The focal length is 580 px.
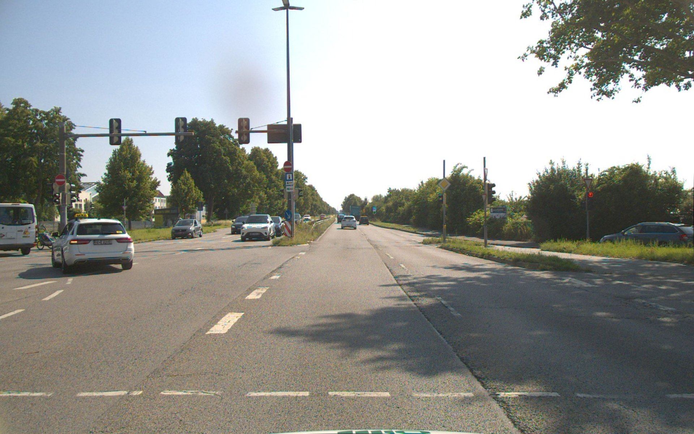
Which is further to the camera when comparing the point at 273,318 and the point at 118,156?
the point at 118,156

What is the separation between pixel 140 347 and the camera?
6777mm

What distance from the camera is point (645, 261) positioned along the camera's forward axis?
17182 millimetres

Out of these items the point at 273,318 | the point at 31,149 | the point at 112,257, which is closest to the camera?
the point at 273,318

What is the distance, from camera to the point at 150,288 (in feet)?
40.2

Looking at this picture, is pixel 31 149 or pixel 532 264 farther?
pixel 31 149

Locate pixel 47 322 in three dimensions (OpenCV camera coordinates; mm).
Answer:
(-4330, 1475, 8289)

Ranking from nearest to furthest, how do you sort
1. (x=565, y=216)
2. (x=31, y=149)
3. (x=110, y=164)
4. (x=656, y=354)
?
(x=656, y=354), (x=565, y=216), (x=31, y=149), (x=110, y=164)

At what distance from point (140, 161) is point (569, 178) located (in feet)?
164

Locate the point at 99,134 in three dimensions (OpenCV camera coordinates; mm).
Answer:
(-13610, -4033, 31358)

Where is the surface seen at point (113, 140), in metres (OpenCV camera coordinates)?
(-12.94, -3.74, 31.59)

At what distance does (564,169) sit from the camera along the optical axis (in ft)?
131

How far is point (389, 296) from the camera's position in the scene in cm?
1077

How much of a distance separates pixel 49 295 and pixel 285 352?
7.12 metres

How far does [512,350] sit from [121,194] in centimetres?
6811

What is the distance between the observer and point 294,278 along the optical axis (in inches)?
540

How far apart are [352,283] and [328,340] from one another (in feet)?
18.8

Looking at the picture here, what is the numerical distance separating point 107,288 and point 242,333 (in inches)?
246

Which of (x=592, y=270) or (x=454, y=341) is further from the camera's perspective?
(x=592, y=270)

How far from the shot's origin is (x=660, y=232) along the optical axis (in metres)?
25.9

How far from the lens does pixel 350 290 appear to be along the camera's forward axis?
11.5m

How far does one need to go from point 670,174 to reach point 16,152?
5676cm

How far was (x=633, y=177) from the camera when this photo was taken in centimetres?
3594
